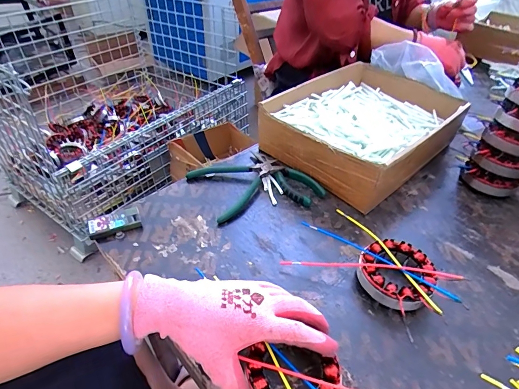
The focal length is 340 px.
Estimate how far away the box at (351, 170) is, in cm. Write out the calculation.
Edge pixels: (262, 100), (400, 186)
Real span ≈ 29.4 cm
Apparent span = √((400 − 262)² + (186 − 100)²) = 163 px
Depth = focal length × real span / apparent span = 340 × 29.4 / 163 = 61.3 cm
